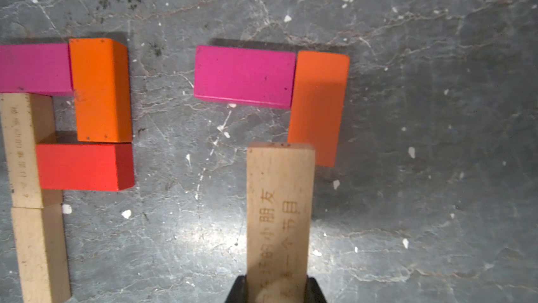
Of the loose magenta brick seen at x=245, y=76 and the tan brick seen at x=279, y=205, which has the smaller depth? Answer in a sentence. In the depth comparison of the loose magenta brick seen at x=245, y=76 and the tan brick seen at x=279, y=205, the closer one is the tan brick.
From end to end, how long is the loose magenta brick seen at x=245, y=76, in mm? Answer in a sentence. Along its longest axis, the loose magenta brick seen at x=245, y=76 measures 60 millimetres.
Roughly how far is the loose magenta brick seen at x=245, y=76 from the tan brick seen at x=279, y=205 in the actual scene, in mm? Answer in a sentence. The distance of the loose magenta brick seen at x=245, y=76 from the tan brick seen at x=279, y=205 is about 82 millimetres.
